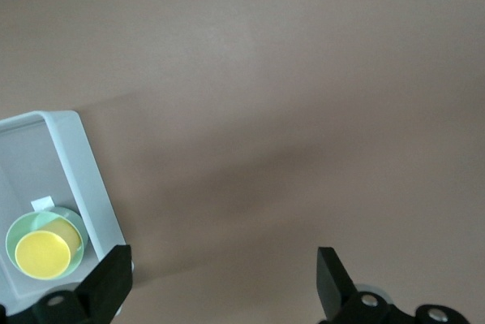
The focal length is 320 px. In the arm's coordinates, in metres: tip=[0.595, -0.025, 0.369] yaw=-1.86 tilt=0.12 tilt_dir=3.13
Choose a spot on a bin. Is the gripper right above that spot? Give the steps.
Bin: at (85, 170)
Going straight down, the gripper lands at: (232, 124)
Error right in the picture ≈ -0.223 m
Error up in the picture ≈ -0.053 m
Picture right, in the arm's axes = (cos(yaw), sin(yaw)) = (cos(-1.86), sin(-1.86)) = (-0.285, -0.958)
Picture up, in the arm's axes = (-sin(yaw), cos(yaw)) = (0.958, -0.285)
Move = error right × picture right + error up × picture up = -0.223 × (-0.285, -0.958) + (-0.053) × (0.958, -0.285) = (0.013, 0.229) m
Target = tip + move = (0.595, -0.025) + (0.013, 0.229) = (0.608, 0.204) m
Distance to move = √(0.013² + 0.229²) = 0.229 m
Lined up (within 0.02 m)? 0.229 ≥ 0.02, so no
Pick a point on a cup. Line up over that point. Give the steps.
Cup: at (42, 252)
Going straight down, the gripper lands at: (232, 124)
Error right in the picture ≈ -0.285 m
Error up in the picture ≈ -0.169 m
Picture right, in the arm's axes = (cos(yaw), sin(yaw)) = (cos(-1.86), sin(-1.86)) = (-0.285, -0.958)
Picture up, in the arm's axes = (-sin(yaw), cos(yaw)) = (0.958, -0.285)
Move = error right × picture right + error up × picture up = -0.285 × (-0.285, -0.958) + (-0.169) × (0.958, -0.285) = (-0.081, 0.321) m
Target = tip + move = (0.595, -0.025) + (-0.081, 0.321) = (0.514, 0.296) m
Distance to move = √((-0.081)² + 0.321²) = 0.331 m
Lined up already (within 0.02 m)? 0.331 ≥ 0.02, so no
